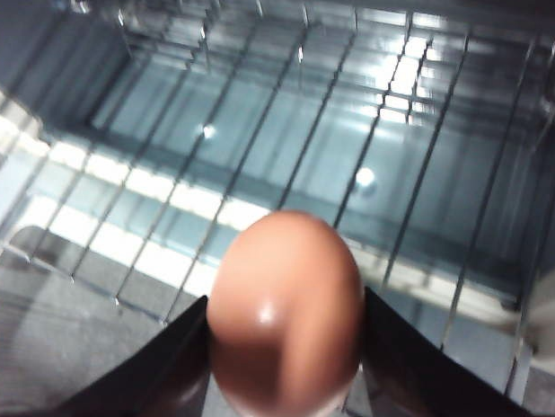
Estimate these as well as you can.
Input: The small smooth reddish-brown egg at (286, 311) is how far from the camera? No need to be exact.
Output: 9 centimeters
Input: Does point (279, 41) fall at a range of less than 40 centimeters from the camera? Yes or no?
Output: yes
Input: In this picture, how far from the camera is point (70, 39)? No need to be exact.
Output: 24 centimeters
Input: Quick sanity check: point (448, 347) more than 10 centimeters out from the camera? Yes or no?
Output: yes
